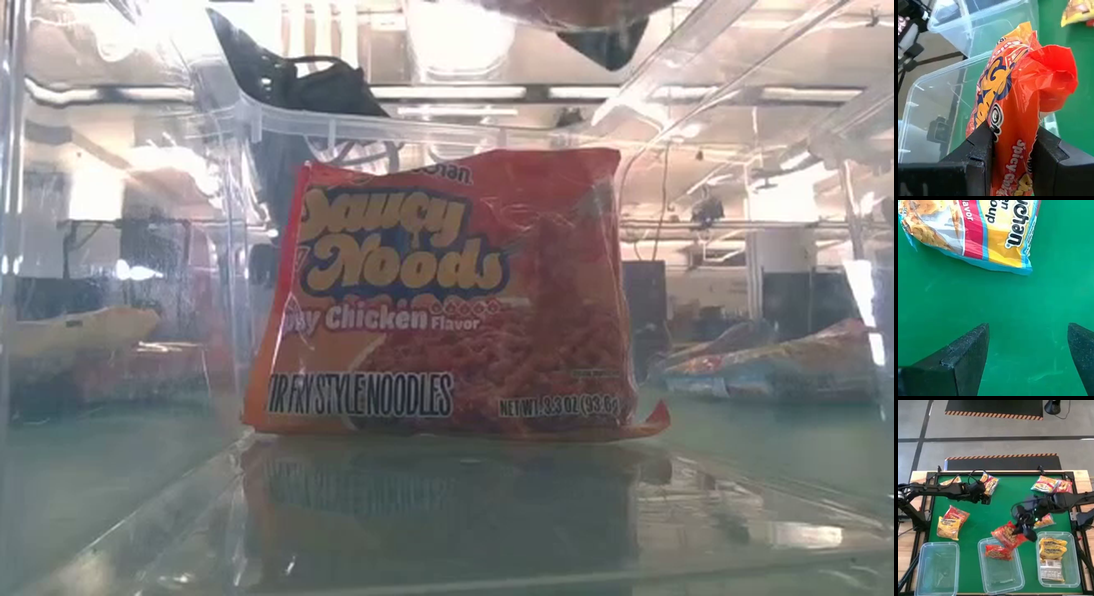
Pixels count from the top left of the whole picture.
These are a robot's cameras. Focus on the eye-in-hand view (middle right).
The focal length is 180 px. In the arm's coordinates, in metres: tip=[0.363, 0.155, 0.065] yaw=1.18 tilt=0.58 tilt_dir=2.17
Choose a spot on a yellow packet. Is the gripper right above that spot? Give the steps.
Yellow packet: at (973, 227)
Going straight down, the gripper lands at: (1001, 327)
Offset right in the picture ≈ -0.032 m
Offset up in the picture ≈ 0.080 m
Picture right, in the arm's axes = (cos(yaw), sin(yaw)) = (cos(1.18), sin(1.18)) = (0.381, 0.925)
Picture up, in the arm's axes = (-sin(yaw), cos(yaw)) = (-0.925, 0.381)
Move = offset right × picture right + offset up × picture up = -0.032 × (0.381, 0.925) + 0.080 × (-0.925, 0.381) = (-0.086, 0.001) m
Goal = tip + move = (0.363, 0.155) + (-0.086, 0.001) = (0.277, 0.156) m
Length of the move = √((-0.086)² + 0.001²) = 0.086 m
Lined up (within 0.02 m)? 0.086 ≥ 0.02, so no
